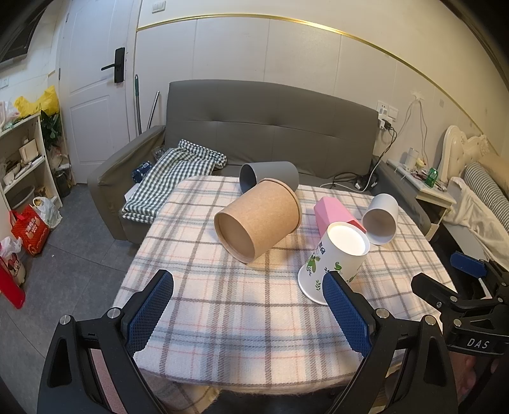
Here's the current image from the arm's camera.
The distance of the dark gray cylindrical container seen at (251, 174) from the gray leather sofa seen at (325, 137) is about 72.5 centimetres.
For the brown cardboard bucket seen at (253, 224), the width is 7.2 centimetres.
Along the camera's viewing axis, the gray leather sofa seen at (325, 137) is 88.1 centimetres out.
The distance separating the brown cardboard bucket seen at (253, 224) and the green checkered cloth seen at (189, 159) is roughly 75.8 centimetres.
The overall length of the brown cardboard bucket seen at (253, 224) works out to 11.6 centimetres.
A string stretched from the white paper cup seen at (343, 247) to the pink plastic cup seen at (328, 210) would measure 11.4 centimetres.
